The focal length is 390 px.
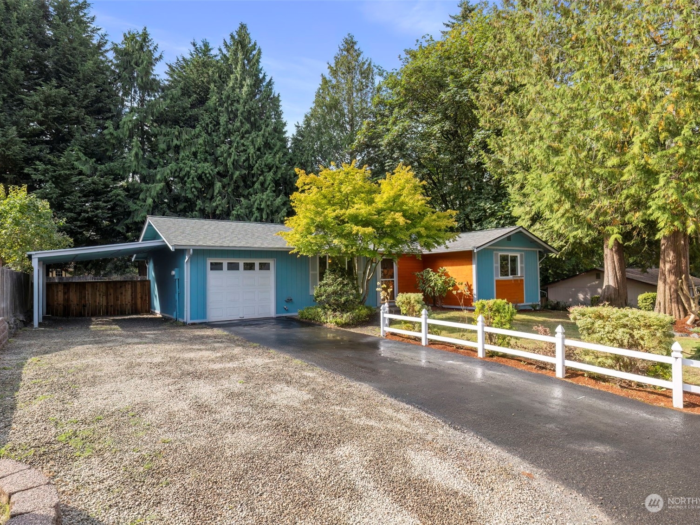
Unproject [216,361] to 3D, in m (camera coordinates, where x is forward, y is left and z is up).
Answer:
(7.44, 2.55, -1.89)

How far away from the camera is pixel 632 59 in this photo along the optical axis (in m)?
11.9

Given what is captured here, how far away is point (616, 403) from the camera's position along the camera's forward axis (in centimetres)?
530

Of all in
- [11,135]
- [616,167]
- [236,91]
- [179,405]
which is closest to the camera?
[179,405]

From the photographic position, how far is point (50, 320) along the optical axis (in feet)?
44.7

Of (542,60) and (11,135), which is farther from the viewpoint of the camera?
(11,135)

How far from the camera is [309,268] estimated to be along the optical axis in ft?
50.4

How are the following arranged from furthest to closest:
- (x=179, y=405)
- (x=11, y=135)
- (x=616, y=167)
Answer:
(x=11, y=135), (x=616, y=167), (x=179, y=405)

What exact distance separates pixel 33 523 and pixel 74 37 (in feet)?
97.8

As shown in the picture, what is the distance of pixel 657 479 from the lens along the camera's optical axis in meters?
3.37

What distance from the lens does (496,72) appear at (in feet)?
66.8

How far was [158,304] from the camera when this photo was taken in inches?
633

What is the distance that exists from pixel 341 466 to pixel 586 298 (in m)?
20.6

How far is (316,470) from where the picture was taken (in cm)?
342

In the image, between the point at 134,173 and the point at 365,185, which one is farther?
the point at 134,173

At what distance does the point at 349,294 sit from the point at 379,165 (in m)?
16.1

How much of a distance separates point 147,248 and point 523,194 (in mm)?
16145

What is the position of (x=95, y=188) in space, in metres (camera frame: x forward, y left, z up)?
(21.43, 14.07, 4.08)

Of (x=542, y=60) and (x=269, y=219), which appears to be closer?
(x=542, y=60)

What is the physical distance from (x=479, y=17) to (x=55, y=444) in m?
27.6

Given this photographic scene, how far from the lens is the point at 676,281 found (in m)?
12.9

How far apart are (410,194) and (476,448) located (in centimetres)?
883

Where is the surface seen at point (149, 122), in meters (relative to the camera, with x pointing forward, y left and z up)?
(25.48, 13.16, 9.14)
